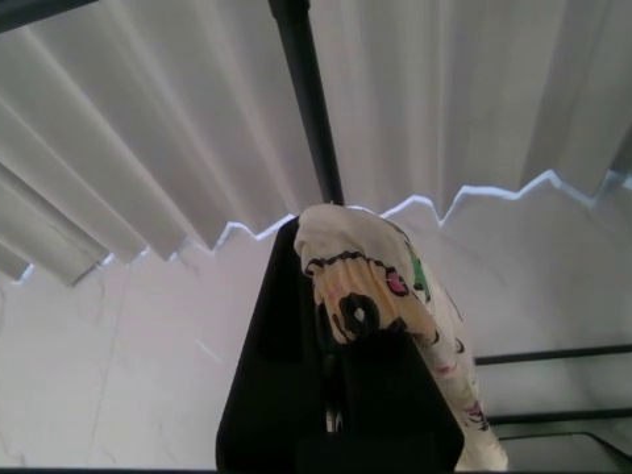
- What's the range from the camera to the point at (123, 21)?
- 0.81m.
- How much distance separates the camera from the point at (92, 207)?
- 1.27m.
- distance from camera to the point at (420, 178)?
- 1.33m.
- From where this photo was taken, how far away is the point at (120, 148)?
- 1.07m.
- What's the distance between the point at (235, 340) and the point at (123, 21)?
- 0.90m.
